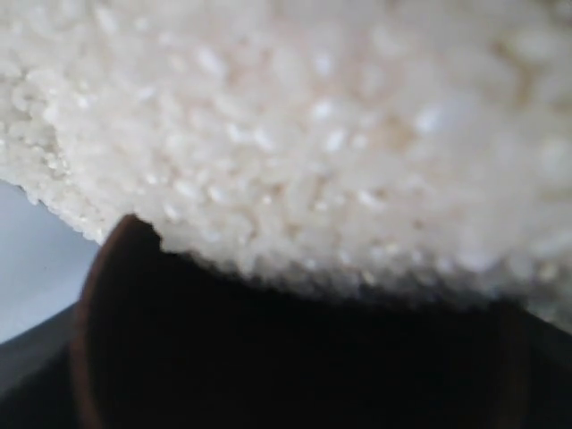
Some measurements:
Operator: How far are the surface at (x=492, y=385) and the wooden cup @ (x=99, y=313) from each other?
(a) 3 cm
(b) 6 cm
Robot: (b) 6 cm
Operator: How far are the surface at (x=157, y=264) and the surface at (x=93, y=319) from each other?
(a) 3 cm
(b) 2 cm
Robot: (b) 2 cm
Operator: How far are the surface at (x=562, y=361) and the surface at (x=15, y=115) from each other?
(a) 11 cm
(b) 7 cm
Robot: (a) 11 cm
